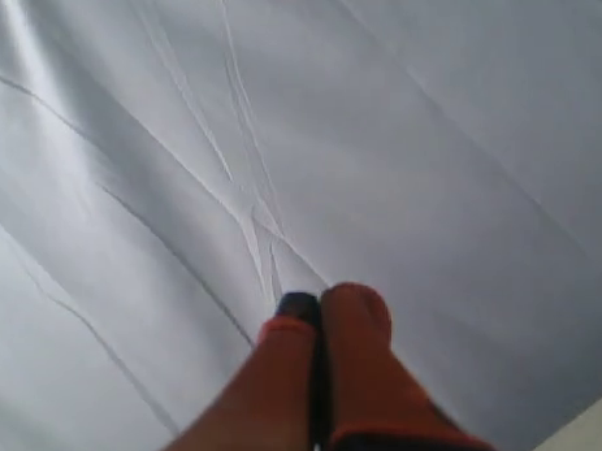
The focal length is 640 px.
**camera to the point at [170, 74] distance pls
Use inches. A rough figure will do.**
30 in

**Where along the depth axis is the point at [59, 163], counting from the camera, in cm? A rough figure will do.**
81 cm

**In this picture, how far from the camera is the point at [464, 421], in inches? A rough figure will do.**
30 in

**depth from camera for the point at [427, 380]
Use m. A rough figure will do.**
0.76 m

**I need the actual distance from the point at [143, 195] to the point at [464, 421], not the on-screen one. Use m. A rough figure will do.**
0.46 m

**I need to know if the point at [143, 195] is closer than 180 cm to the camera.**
Yes

